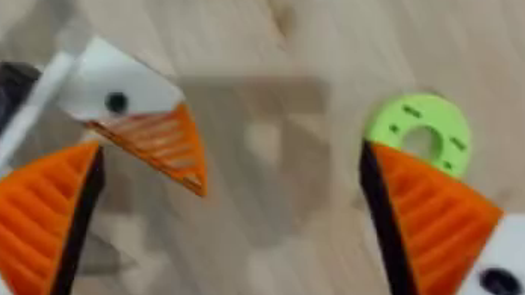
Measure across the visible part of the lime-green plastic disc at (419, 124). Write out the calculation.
Real span ≈ 8.1 cm
Endpoints: (383, 109), (470, 147)
Apparent span = √((470 - 383)² + (147 - 109)²) = 95 px
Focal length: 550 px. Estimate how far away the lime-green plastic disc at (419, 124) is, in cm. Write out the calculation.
Distance = focal length × real span / apparent span = 550 × 8.1 / 95 = 46.9 cm
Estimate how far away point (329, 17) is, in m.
0.46
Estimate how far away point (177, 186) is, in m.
0.46
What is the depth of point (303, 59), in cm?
46.1
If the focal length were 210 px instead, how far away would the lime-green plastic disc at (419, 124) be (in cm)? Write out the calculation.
Distance = focal length × real span / apparent span = 210 × 8.1 / 95 = 17.9 cm
